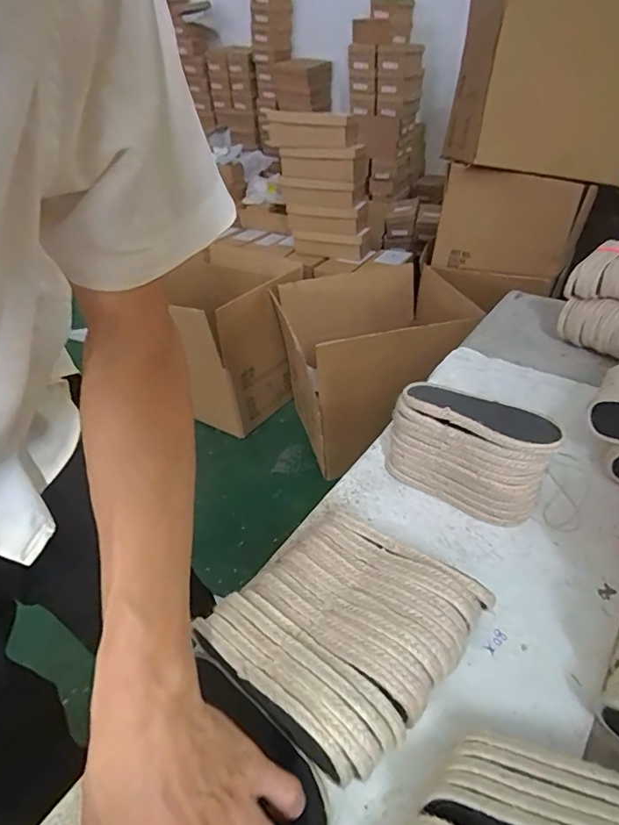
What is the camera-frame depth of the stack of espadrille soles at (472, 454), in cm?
54.3
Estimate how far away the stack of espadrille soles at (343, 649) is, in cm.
40.9
